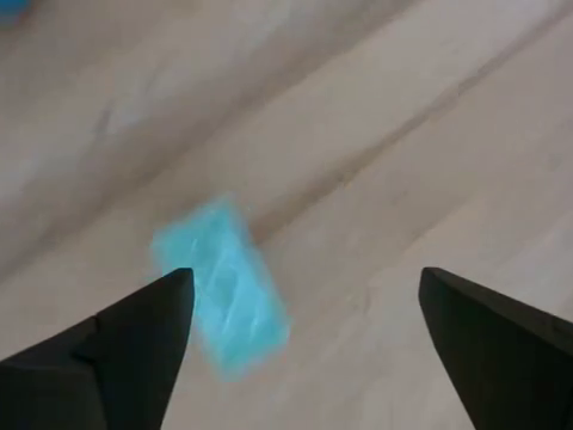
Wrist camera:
[request] i need the depth for the small light-blue block at x=222, y=296
[reply] Roughly 15.7 centimetres.
[request] How far does the small light-blue block at x=222, y=296 sit from the point at x=185, y=63?
[reply] About 9.5 centimetres apart.
[request] Which object, the point at x=481, y=98 or the point at x=185, y=63, has more distance to the camera?
[reply] It's the point at x=481, y=98.
[request] Distance from camera: which is greater, the point at x=384, y=294 or the point at x=93, y=195?
[reply] Looks like the point at x=384, y=294.
[request] Depth of the point at x=74, y=299 from the viewer?
[reply] About 15.0 centimetres.
